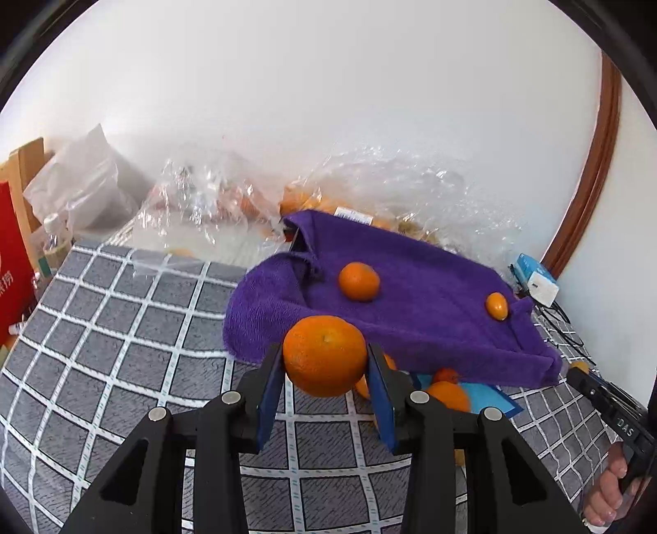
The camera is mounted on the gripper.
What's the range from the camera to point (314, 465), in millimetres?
approximately 121 mm
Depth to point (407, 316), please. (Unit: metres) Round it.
approximately 0.25 m
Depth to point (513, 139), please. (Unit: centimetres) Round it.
approximately 36 cm
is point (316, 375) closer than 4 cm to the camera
nope
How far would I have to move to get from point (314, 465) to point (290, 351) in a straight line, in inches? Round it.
approximately 3 in
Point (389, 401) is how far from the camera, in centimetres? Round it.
approximately 8 cm
